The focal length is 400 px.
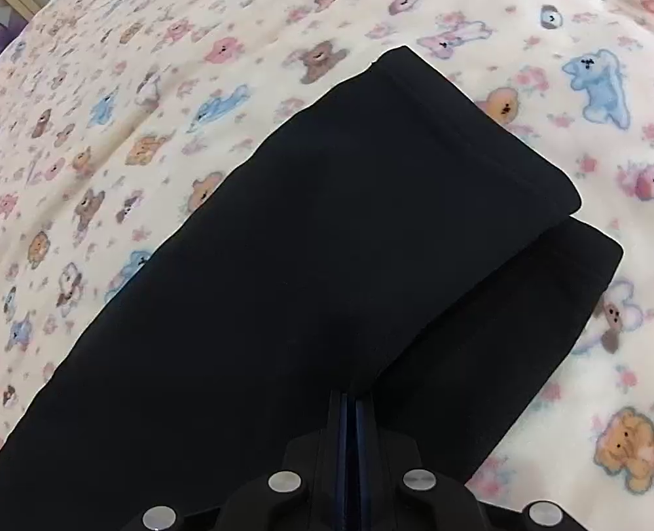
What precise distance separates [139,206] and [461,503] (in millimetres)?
259

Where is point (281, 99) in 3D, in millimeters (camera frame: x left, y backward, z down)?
(29, -237, -104)

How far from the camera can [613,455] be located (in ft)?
0.378

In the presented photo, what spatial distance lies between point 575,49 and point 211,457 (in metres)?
0.274

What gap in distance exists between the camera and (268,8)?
0.275 metres

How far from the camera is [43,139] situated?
0.369 m

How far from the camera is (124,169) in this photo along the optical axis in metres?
0.275

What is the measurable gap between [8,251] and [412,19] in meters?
0.390

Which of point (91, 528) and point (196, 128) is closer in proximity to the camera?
point (91, 528)

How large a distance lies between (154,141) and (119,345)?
17.2 cm

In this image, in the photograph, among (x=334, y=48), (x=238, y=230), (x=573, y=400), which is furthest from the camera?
(x=334, y=48)

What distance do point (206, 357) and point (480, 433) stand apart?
0.365 ft

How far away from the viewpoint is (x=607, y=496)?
108mm

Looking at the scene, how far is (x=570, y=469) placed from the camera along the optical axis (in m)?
0.121

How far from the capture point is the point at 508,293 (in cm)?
13.7

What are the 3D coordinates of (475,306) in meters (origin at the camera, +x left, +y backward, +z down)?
(-0.053, -0.137, 0.014)

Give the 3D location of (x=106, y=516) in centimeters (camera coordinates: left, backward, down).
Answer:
(10.6, -13.9, 11.3)

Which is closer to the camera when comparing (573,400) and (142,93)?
(573,400)

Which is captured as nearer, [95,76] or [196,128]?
[196,128]

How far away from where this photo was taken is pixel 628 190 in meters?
0.147

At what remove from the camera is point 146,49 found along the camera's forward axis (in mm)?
331

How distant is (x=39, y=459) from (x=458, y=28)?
33.7cm

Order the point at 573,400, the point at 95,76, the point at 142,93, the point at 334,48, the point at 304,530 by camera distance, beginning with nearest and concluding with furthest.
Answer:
1. the point at 304,530
2. the point at 573,400
3. the point at 334,48
4. the point at 142,93
5. the point at 95,76
